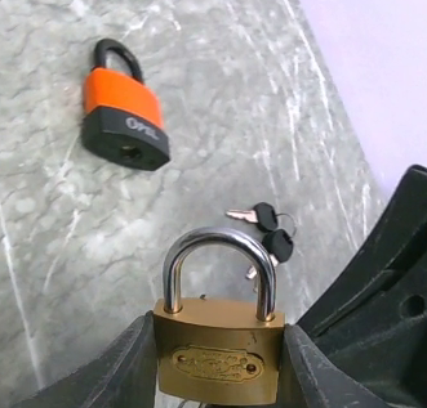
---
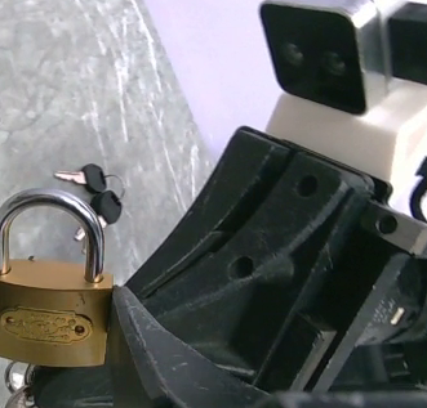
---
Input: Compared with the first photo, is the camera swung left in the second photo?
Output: No
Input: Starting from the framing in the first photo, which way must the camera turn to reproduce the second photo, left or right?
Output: Right
